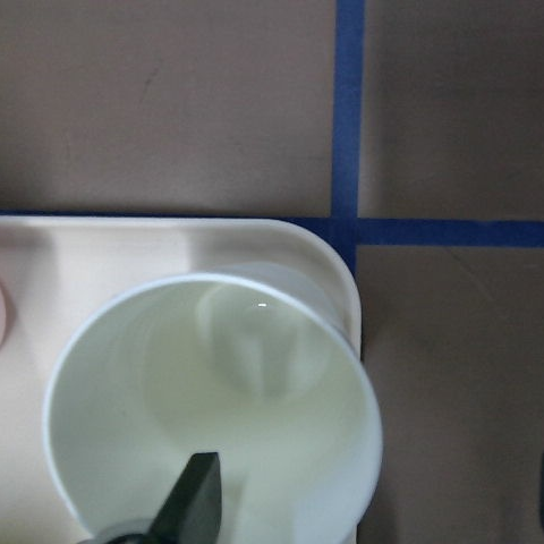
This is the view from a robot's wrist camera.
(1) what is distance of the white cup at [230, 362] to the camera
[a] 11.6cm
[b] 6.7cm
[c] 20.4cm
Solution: [c]
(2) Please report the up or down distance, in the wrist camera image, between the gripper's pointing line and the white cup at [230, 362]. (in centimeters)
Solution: 1.8cm up
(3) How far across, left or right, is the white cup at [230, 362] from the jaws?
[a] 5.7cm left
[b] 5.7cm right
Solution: [a]
